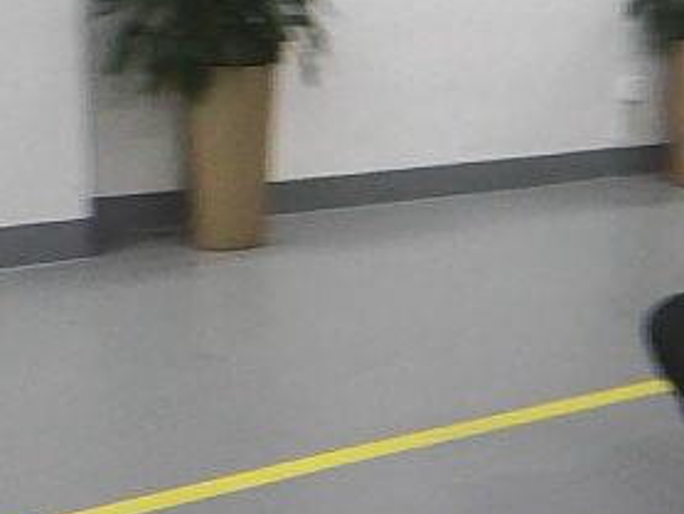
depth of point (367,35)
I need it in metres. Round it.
3.9 meters
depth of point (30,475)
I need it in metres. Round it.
2.2 meters
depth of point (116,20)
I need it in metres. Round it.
3.5 meters
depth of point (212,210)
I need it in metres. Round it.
3.5 meters
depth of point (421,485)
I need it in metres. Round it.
2.2 meters
